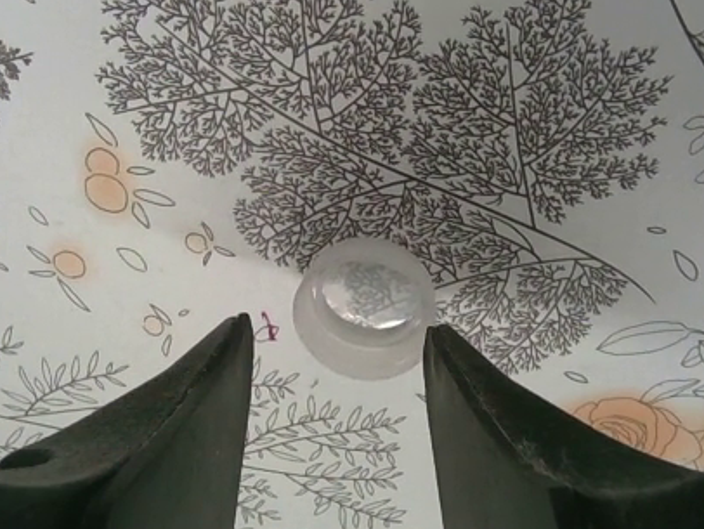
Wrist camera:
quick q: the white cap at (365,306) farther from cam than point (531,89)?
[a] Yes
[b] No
[a] Yes
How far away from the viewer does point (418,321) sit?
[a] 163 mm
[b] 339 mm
[a] 163 mm
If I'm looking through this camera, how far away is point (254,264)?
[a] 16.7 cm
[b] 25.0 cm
[a] 16.7 cm
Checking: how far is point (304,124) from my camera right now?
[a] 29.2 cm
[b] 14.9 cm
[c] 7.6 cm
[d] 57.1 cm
[b] 14.9 cm
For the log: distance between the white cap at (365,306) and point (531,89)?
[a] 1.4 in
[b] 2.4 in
[b] 2.4 in
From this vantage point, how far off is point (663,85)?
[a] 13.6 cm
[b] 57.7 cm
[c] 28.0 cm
[a] 13.6 cm
